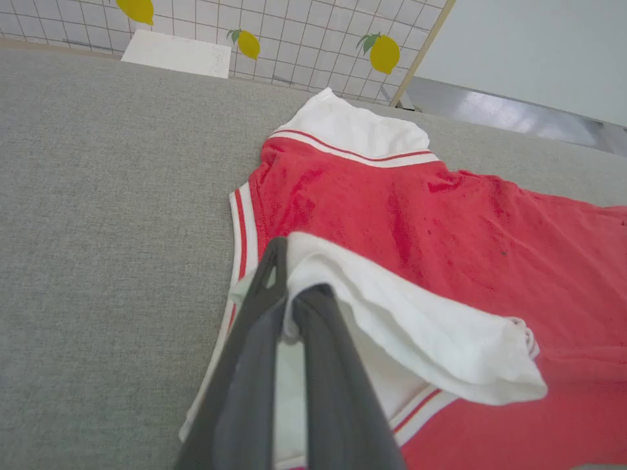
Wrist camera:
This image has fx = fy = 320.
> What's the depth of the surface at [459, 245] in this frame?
10.1 inches
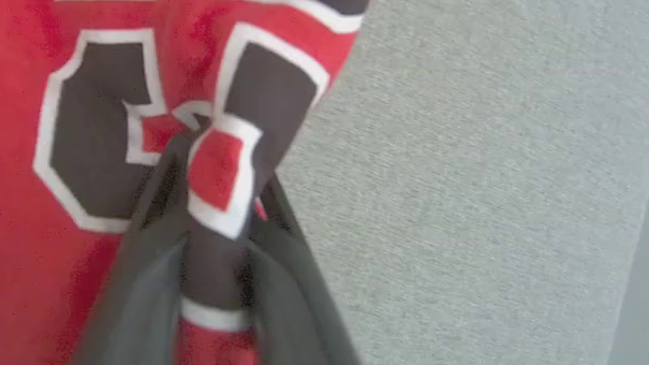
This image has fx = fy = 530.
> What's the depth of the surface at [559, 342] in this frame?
12.6 inches
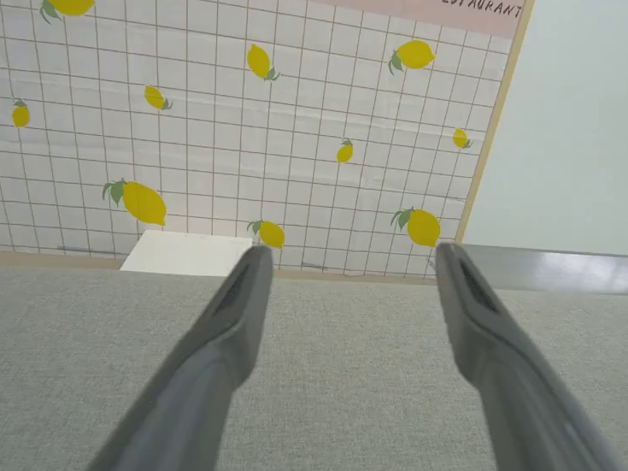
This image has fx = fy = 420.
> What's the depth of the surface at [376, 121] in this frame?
32.3 inches
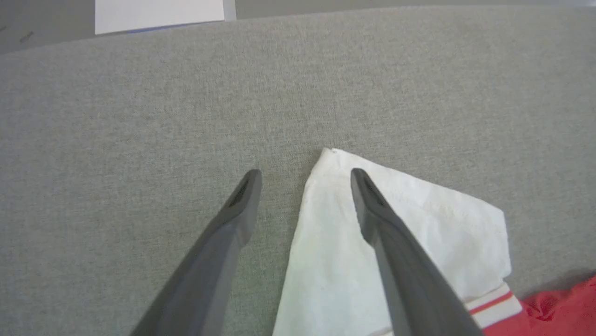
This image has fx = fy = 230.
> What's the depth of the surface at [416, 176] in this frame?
5.6 inches
